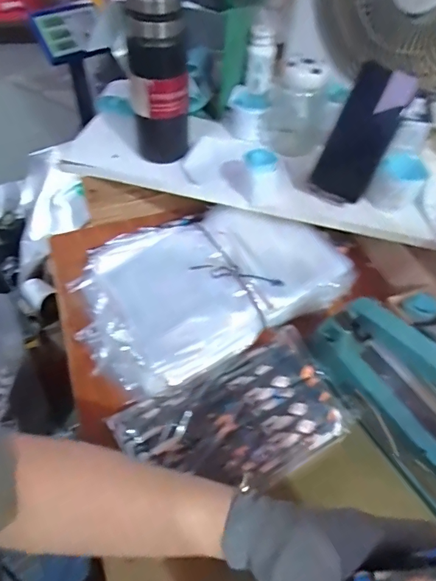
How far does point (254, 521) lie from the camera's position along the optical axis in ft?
0.871

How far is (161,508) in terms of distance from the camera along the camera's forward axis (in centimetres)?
30.4

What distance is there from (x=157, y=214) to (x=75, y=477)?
49.1 centimetres

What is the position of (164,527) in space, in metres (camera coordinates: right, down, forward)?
(-0.040, 0.177, 0.299)

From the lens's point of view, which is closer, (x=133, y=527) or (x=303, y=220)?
(x=133, y=527)

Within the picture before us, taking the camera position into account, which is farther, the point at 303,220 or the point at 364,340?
the point at 303,220

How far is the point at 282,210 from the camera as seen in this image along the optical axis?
0.556 meters

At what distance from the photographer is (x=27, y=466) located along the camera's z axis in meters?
0.312

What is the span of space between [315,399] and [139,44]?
48.1 centimetres

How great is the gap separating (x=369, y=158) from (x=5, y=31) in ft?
7.084

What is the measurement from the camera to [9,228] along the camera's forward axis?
1089 mm

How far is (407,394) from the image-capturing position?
451 mm

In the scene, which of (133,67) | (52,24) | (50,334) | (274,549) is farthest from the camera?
(52,24)

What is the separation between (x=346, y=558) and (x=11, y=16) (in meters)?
2.417

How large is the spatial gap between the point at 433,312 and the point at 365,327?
0.477 ft

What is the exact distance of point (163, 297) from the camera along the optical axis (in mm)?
522

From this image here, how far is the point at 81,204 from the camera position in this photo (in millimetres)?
1017

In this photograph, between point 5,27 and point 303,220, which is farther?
point 5,27

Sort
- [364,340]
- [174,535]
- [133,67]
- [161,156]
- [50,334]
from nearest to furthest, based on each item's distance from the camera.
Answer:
[174,535], [364,340], [133,67], [161,156], [50,334]

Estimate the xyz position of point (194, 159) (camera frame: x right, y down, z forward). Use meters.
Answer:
(-0.036, -0.201, 0.612)

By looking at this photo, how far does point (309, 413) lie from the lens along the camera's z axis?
46.7 cm

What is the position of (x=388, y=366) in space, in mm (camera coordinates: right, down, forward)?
(198, 88, 466)

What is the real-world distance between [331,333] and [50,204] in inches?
31.34
